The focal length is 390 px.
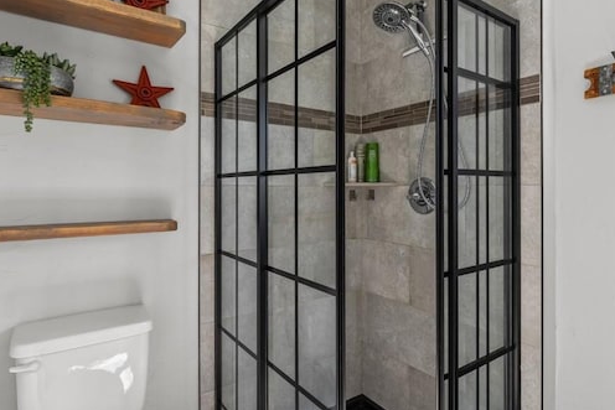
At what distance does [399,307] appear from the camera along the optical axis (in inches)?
79.4

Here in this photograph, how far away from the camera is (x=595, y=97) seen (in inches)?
50.6

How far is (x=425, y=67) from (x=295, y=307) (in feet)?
4.05

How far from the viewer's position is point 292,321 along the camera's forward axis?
133 cm

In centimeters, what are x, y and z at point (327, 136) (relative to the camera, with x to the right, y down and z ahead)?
(6, -20, 112)

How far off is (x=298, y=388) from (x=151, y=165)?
0.99m

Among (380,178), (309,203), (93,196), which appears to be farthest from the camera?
(380,178)

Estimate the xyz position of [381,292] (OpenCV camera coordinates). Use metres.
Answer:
(0.39, 0.46, 2.11)

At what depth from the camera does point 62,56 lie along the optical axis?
138 centimetres

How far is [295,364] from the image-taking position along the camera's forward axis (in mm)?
1318

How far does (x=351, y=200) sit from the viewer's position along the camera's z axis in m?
2.17

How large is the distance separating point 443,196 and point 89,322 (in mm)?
1264

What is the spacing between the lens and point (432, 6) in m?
1.70

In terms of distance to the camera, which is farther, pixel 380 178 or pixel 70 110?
pixel 380 178

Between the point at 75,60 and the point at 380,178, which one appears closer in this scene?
the point at 75,60

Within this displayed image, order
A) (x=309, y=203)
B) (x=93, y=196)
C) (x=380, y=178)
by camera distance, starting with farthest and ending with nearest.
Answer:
1. (x=380, y=178)
2. (x=93, y=196)
3. (x=309, y=203)

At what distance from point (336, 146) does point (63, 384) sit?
1.12 meters

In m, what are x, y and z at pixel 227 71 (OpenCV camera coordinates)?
(-0.33, -0.56, 1.61)

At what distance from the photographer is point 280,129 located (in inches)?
52.1

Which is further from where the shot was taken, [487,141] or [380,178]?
[380,178]

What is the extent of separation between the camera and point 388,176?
78.9 inches

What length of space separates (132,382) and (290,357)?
0.56 m

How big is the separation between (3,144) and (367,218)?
1618 millimetres
